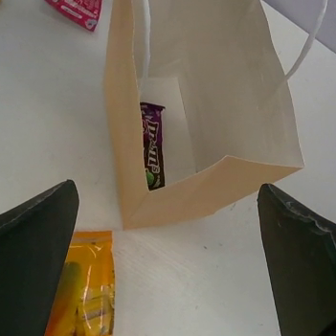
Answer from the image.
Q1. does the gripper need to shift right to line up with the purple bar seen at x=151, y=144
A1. No

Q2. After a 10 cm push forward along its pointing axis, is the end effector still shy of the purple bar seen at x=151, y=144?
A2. Yes

